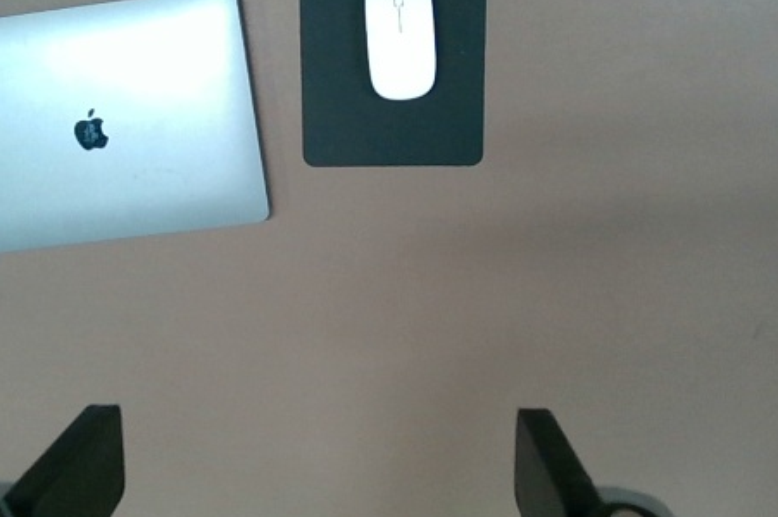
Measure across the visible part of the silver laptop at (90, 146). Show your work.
True size ≈ 20.9 cm
Edge pixels: (71, 9), (103, 238)
Size in the image = √((103 − 71)² + (238 − 9)²) = 231 px
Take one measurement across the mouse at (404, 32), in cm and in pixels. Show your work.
True size ≈ 5.8 cm
Edge pixels: (366, 35), (433, 31)
Size in the image = √((433 − 366)² + (35 − 31)²) = 67 px
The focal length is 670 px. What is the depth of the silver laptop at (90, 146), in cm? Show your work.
Distance from the camera = focal length × true size ÷ size in the image = 670 × 20.9 ÷ 231 = 60.6 cm
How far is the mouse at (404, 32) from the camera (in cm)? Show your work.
Distance from the camera = focal length × true size ÷ size in the image = 670 × 5.8 ÷ 67 = 58.0 cm
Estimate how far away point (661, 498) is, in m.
0.67
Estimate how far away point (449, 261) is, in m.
0.63
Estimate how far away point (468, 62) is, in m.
0.60
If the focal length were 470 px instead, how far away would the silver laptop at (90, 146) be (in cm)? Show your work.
Distance from the camera = focal length × true size ÷ size in the image = 470 × 20.9 ÷ 231 = 42.5 cm
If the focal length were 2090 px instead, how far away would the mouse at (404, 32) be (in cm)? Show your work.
Distance from the camera = focal length × true size ÷ size in the image = 2090 × 5.8 ÷ 67 = 180.9 cm
